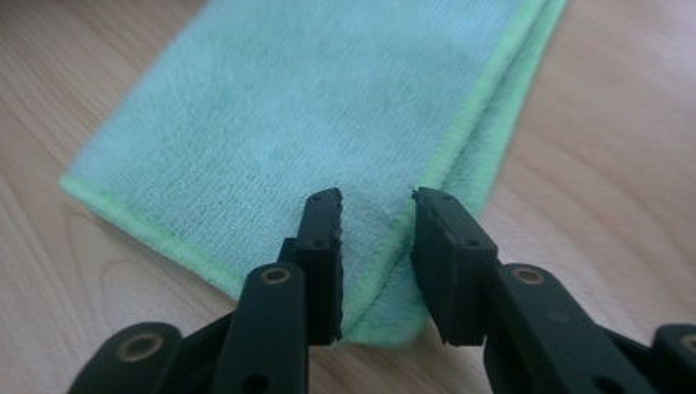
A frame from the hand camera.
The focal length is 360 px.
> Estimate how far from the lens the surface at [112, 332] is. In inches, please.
4.6
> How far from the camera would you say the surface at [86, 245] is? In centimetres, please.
12.7
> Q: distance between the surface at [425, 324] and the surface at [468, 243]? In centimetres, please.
3.5
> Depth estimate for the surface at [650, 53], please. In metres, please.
0.134
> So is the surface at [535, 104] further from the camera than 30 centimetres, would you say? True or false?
False.
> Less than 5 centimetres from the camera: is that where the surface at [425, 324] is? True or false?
False.
